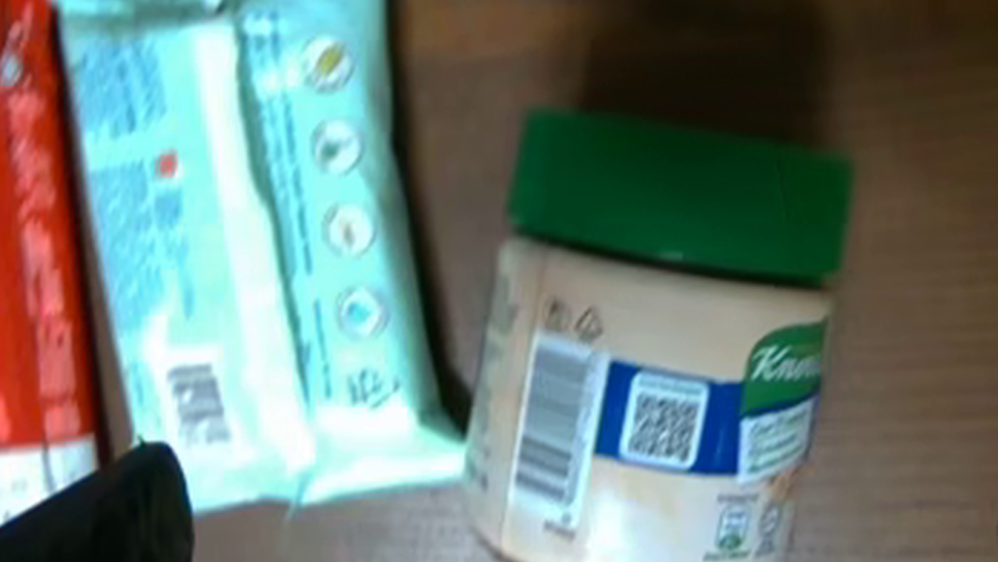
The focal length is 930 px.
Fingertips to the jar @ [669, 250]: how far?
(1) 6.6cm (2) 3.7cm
1
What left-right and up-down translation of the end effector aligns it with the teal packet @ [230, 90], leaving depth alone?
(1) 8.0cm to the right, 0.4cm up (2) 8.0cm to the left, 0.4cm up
2
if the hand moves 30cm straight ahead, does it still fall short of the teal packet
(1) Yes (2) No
2
